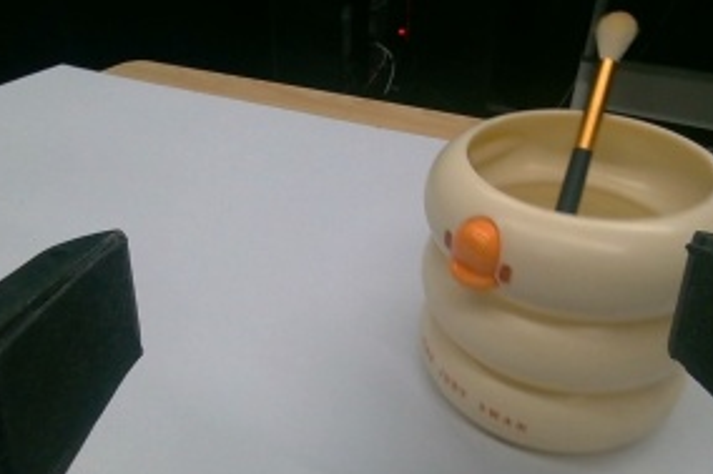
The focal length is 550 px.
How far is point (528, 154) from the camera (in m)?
0.224
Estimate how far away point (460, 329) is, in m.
0.186
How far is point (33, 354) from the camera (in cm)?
6.5
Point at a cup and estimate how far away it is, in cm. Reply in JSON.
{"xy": [583, 274], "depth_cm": 14.8}
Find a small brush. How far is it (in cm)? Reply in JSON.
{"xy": [591, 99], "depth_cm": 20.2}
